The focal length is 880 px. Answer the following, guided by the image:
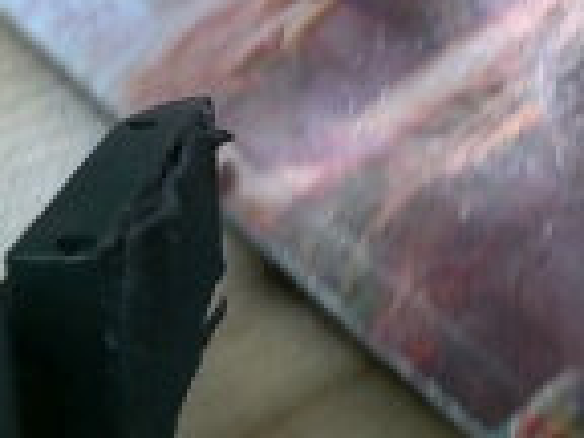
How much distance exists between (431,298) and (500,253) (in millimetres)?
11

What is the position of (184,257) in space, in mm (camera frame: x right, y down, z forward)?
(-10, 3, 87)

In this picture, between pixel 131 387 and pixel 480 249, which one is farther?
pixel 480 249

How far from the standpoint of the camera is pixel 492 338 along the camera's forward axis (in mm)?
114

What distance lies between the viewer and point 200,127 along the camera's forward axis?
0.09 m

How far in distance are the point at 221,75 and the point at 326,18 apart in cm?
1.7

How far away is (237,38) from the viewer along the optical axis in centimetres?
12.6

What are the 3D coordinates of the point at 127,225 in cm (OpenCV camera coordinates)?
(-1.3, 0.0, 7.4)

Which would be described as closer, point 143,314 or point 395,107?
point 143,314

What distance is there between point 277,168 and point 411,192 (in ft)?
0.06

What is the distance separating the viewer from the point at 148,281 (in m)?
0.08

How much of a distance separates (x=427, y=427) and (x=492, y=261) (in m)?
0.02

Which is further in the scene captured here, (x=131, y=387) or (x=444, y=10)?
(x=444, y=10)

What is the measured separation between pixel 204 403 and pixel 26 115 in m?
0.05

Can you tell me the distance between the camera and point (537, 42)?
115 millimetres

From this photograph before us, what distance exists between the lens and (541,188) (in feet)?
0.39

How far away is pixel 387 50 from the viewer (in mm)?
124

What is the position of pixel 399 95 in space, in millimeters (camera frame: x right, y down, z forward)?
(15, -18, 123)

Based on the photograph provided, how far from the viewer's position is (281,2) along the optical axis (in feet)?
0.42

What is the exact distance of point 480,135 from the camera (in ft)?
0.40

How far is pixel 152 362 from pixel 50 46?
64 mm
